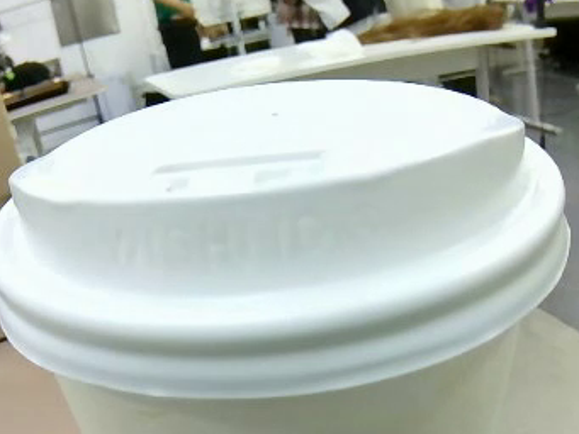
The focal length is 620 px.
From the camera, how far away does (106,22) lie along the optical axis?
5531 millimetres

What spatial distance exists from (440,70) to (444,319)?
68.65 inches

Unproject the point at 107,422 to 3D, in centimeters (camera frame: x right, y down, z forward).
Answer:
(-2.3, 2.6, 7.2)

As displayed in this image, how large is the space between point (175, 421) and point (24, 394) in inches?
14.11

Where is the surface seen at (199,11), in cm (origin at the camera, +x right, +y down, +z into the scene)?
(-72.2, -170.5, 486.0)

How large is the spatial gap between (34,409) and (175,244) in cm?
35.0

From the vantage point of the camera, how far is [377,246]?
2.38 inches

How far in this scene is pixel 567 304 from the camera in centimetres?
192.4

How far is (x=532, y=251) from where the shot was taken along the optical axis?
6.6 centimetres

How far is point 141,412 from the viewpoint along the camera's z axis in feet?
0.221

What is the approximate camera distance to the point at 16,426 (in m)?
0.340

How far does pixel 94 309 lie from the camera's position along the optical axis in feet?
0.201

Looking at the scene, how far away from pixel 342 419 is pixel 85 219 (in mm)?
35

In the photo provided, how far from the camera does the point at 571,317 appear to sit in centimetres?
184.5

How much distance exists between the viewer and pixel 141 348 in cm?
6.0

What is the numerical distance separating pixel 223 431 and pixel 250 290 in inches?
0.72

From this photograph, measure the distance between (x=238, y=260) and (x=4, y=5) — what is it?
6.088 meters

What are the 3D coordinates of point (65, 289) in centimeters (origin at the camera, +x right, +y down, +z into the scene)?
(-2.5, 0.8, 6.5)
